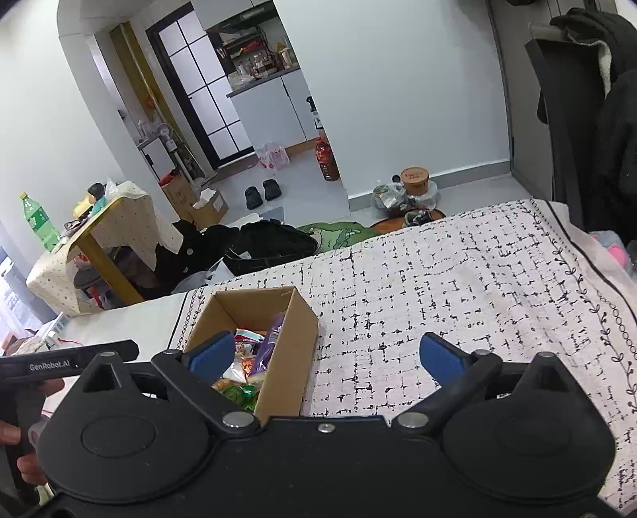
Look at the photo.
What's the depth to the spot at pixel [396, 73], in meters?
I'd say 1.12 m.

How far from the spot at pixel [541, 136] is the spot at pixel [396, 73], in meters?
I get 0.70 m.

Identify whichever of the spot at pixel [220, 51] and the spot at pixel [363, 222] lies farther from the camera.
The spot at pixel [220, 51], by depth.

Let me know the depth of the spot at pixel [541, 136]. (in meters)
Close to 0.94 m.

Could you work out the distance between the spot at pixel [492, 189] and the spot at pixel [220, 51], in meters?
About 2.73 m.

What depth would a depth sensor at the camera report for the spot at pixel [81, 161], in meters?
It's about 1.25 m away.

